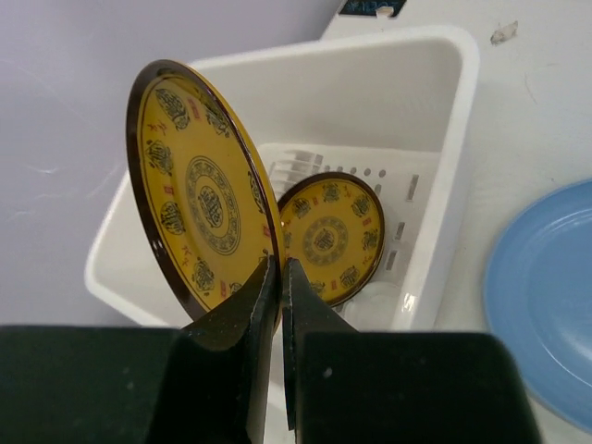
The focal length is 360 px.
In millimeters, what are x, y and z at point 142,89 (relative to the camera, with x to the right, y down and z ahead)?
(-82, -74, 191)

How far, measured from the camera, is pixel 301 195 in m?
0.42

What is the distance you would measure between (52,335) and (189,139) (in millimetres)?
170

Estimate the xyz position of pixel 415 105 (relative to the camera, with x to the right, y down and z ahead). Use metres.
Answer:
(0.107, -0.109, 0.323)

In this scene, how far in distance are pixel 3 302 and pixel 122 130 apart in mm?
261

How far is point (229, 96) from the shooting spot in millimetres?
428

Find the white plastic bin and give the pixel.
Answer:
(445, 111)

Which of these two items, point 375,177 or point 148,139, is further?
point 375,177

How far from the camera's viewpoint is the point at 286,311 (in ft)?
0.31

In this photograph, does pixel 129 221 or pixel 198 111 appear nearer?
pixel 198 111

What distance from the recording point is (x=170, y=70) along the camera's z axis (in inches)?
6.63

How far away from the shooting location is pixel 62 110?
407 millimetres

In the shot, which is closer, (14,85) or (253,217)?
(253,217)

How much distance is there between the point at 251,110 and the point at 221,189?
0.29 m

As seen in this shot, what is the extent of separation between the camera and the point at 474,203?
35.9 centimetres

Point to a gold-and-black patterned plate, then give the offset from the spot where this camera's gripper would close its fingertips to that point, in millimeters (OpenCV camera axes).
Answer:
(198,185), offset (-47, -40, 49)

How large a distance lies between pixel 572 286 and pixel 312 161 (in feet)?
0.97

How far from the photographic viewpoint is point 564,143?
0.34 metres

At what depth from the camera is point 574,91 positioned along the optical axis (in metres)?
0.35
